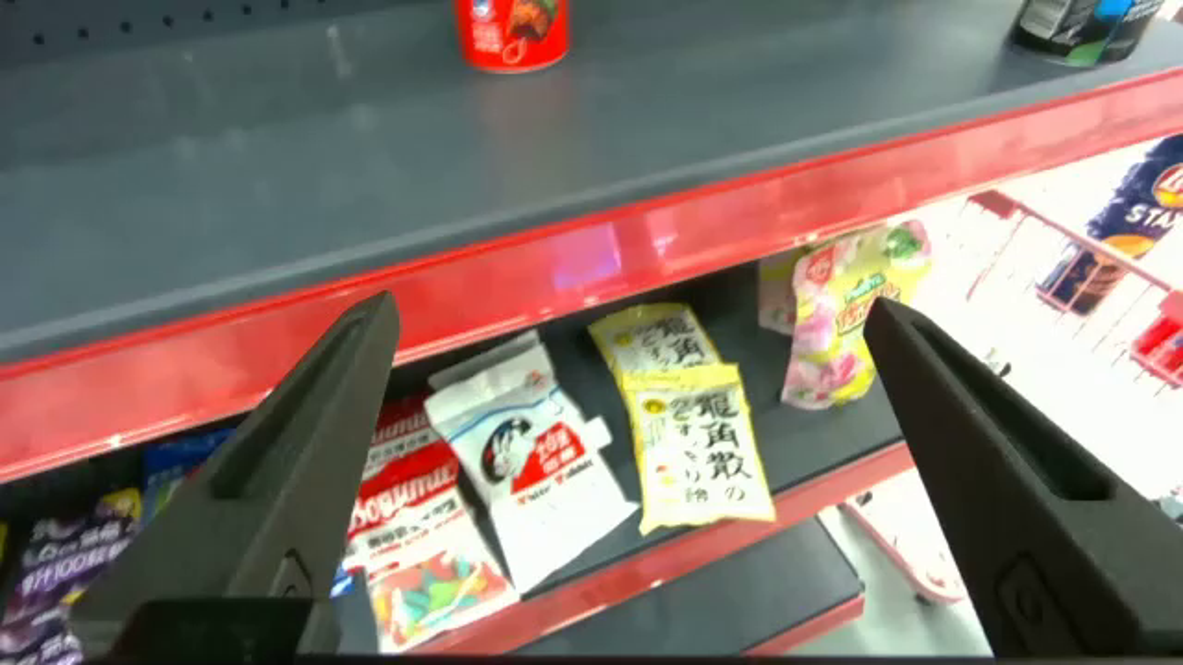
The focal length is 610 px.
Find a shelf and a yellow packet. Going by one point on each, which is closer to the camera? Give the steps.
Shelf: at (610, 241), depth ≈ 25.8 cm
Yellow packet: at (684, 425), depth ≈ 65.4 cm
Depths: 25.8 < 65.4
Closer: shelf
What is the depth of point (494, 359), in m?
0.699
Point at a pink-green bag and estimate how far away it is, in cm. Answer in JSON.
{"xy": [832, 314], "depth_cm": 60.8}
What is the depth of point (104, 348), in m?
0.212
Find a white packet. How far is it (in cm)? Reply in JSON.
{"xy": [527, 462], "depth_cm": 60.5}
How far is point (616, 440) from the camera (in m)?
0.664
